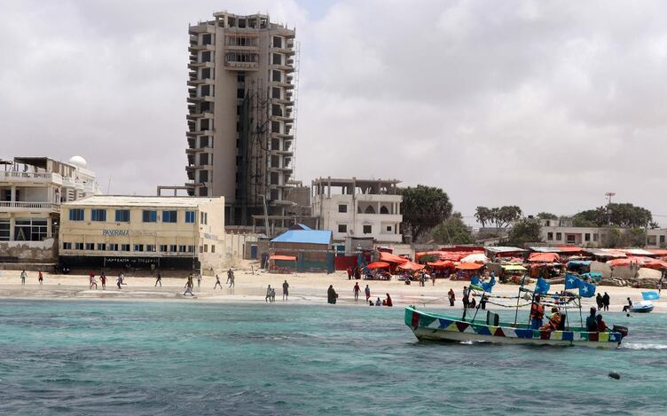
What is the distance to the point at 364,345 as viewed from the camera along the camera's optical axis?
4427 cm

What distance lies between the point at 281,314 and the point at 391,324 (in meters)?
8.58

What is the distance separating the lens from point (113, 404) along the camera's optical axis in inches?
1144

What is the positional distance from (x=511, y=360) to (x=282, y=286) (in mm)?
34643

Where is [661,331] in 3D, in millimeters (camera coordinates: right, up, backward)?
(21250, -7996, -54517)

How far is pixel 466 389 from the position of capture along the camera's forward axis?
33.7m

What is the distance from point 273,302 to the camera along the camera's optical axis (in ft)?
212

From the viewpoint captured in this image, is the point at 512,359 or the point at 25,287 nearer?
the point at 512,359

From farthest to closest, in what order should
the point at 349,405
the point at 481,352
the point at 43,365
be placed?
the point at 481,352 > the point at 43,365 > the point at 349,405

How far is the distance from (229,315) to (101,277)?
60.3 feet

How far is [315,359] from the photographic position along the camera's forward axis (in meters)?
39.8

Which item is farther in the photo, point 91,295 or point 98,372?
point 91,295

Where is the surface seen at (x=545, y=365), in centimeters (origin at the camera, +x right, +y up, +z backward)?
(1005, -747, -3980)

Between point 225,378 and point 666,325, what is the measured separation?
3563 cm

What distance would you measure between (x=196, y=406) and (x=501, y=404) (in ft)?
36.6

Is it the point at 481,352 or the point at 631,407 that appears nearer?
the point at 631,407

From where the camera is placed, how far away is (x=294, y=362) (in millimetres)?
38984

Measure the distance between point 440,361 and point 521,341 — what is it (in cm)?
584

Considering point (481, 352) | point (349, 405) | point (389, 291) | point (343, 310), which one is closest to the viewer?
point (349, 405)

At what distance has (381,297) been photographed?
68.4 meters

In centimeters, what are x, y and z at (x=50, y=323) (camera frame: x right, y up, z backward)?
(-1714, -698, -5086)

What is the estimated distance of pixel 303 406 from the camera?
29.9 m

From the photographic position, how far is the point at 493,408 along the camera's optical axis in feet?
100
